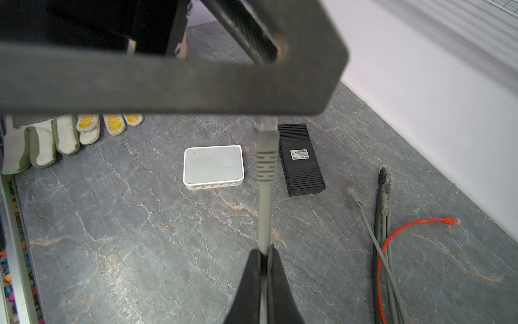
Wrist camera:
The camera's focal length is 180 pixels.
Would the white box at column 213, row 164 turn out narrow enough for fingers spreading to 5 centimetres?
no
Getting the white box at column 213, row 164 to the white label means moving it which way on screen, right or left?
right
